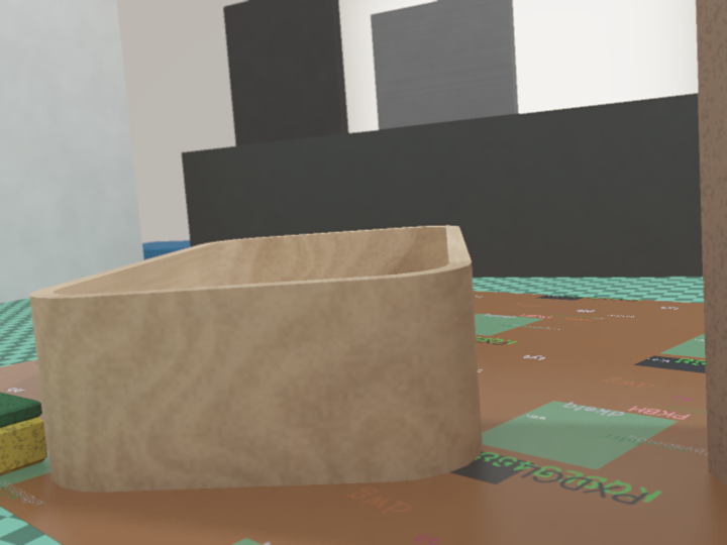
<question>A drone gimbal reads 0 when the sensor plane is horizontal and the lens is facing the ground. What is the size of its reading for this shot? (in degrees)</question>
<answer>around 84 degrees</answer>
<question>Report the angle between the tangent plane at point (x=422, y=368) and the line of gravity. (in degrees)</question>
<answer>around 0 degrees</answer>
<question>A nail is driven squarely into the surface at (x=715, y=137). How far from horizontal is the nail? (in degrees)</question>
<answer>around 0 degrees</answer>
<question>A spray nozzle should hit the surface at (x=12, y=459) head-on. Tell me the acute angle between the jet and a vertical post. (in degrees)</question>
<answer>around 90 degrees</answer>
